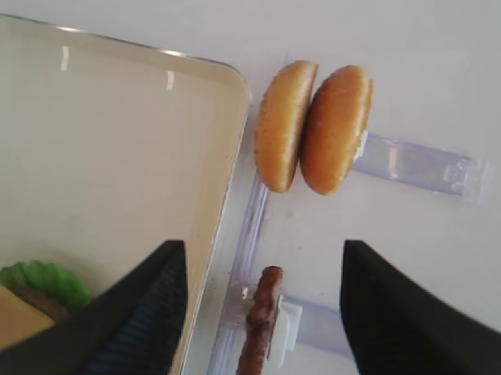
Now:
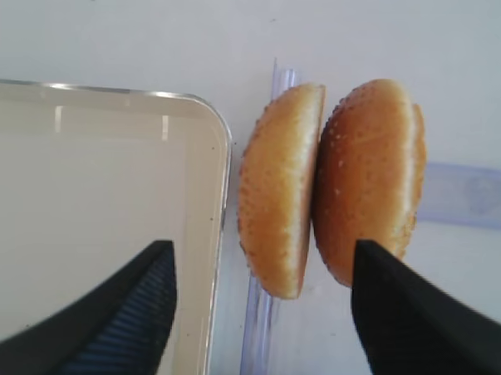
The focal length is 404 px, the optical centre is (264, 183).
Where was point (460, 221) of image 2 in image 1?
[398, 178]
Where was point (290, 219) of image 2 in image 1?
[288, 129]
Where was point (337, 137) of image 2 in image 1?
[322, 93]
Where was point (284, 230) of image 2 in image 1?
[284, 135]
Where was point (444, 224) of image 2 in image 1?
[388, 179]
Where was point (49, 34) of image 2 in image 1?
[132, 12]
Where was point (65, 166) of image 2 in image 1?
[128, 105]
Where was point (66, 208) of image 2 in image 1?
[123, 135]
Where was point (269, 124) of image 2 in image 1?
[283, 76]
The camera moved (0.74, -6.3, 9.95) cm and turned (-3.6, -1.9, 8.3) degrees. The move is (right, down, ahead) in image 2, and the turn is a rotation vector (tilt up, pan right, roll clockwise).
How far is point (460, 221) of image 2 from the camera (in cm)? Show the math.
In image 1: (398, 178)
Lens distortion: small
Without the rotation = (398, 178) rotated by (3.6, 1.9, -8.3) degrees = (410, 132)
Parallax in y = 132 − 221 = -89 px
Pixels from centre = 132 − 183 = -51 px
Depth = (focal length × move down − pixels from centre × move ahead) ÷ parallax = (404 × (-6.3) − (-51) × 9.95) ÷ (-89) = (-2545.2 − (-507.45)) ÷ (-89) = -2037.75 ÷ (-89) = 22.9 cm
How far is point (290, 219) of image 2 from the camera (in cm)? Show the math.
In image 1: (288, 129)
Lens distortion: small
Without the rotation = (288, 129) rotated by (3.6, 1.9, -8.3) degrees = (292, 99)
Parallax in y = 99 − 219 = -120 px
Pixels from centre = 99 − 183 = -84 px
Depth = (focal length × move down − pixels from centre × move ahead) ÷ parallax = (404 × (-6.3) − (-84) × 9.95) ÷ (-120) = (-2545.2 − (-835.8)) ÷ (-120) = -1709.4 ÷ (-120) = 14.2 cm
